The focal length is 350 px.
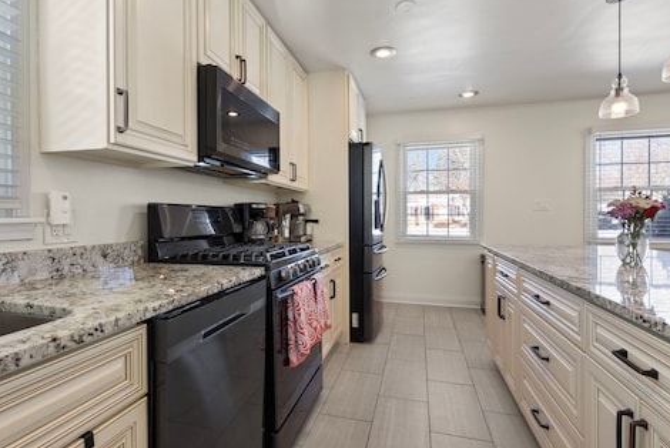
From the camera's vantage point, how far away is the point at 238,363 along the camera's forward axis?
1.22 meters

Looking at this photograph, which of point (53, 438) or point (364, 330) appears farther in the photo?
point (364, 330)

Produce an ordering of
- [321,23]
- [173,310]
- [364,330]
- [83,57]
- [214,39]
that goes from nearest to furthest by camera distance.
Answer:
[173,310] < [83,57] < [214,39] < [321,23] < [364,330]

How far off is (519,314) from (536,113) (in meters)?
3.30

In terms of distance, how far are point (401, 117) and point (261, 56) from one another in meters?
2.74

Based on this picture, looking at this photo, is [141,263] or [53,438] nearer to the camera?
[53,438]

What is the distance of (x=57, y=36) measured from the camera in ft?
3.94

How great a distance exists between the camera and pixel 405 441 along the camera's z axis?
1766mm

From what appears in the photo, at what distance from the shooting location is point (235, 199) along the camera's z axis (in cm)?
256

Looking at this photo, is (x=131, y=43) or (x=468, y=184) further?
(x=468, y=184)

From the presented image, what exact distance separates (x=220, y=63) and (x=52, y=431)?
1.67 metres

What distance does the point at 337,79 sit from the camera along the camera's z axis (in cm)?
318

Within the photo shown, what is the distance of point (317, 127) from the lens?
3.18m

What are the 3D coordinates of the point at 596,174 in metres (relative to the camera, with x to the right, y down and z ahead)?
(2.97, -0.56, 4.23)

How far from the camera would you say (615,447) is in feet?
3.31

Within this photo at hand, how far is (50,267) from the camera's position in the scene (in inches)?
47.7

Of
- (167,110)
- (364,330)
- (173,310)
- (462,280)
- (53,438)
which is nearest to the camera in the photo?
(53,438)

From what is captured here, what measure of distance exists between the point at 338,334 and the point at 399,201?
222 centimetres

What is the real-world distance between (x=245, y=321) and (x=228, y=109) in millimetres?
1052

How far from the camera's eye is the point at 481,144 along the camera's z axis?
444cm

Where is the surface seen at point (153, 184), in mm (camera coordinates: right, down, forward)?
(-927, -197, 1756)

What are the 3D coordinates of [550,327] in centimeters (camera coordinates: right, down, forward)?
(87, 42, 147)

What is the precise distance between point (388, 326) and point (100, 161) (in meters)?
3.00
